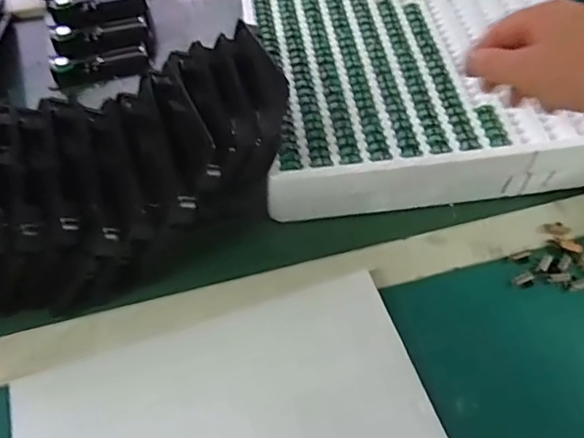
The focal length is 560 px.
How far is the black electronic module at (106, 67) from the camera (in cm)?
60.1
